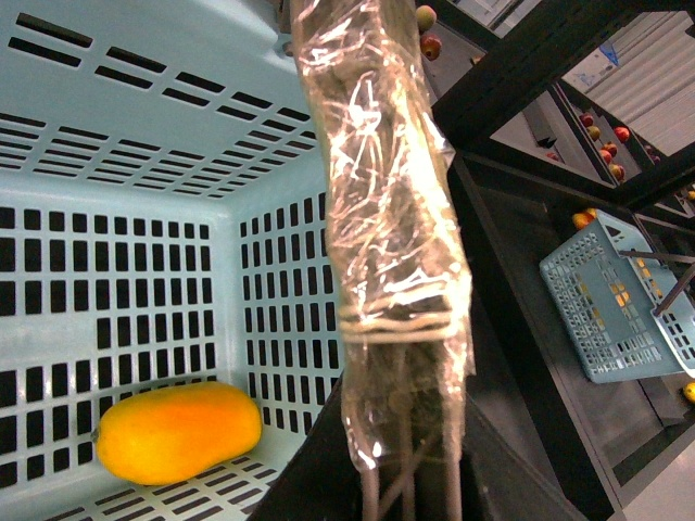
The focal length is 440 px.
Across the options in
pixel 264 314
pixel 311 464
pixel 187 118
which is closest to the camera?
pixel 311 464

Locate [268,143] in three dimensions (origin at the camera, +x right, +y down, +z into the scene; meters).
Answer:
(-0.049, -0.075, 0.267)

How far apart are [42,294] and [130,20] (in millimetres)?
203

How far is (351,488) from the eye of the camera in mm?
61

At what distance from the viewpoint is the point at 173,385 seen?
302 mm

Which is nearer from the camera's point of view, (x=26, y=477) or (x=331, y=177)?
(x=331, y=177)

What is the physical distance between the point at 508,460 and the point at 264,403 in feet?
0.966

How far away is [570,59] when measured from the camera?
775 millimetres

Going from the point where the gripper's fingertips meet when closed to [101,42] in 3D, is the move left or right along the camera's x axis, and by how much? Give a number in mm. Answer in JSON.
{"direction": "left", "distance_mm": 103}

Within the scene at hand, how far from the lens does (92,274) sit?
0.300m

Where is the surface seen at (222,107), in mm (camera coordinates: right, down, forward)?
(-65, -82, 223)

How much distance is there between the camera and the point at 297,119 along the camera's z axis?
9.55 inches

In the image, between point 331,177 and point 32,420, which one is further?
point 32,420

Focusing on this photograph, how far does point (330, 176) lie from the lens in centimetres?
7.7

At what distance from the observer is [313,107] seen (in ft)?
0.262

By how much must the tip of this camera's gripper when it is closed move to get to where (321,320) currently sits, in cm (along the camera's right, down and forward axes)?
(-2.6, 1.6, 19.2)

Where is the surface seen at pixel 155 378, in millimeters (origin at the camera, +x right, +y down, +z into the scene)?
(-140, 82, 315)

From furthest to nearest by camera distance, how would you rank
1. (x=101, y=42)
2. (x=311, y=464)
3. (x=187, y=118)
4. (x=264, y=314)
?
(x=264, y=314)
(x=187, y=118)
(x=101, y=42)
(x=311, y=464)

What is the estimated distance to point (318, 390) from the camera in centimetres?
29.7

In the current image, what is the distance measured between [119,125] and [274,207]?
126 mm

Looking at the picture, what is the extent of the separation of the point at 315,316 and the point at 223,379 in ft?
0.354

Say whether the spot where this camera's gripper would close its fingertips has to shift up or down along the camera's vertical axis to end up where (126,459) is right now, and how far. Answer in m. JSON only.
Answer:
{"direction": "down", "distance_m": 0.094}

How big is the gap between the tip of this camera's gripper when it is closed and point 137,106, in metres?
0.184

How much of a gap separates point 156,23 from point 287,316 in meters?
0.207

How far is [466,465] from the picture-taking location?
0.215 ft

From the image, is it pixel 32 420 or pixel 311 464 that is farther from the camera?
pixel 32 420

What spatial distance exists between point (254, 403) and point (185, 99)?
8.47 inches
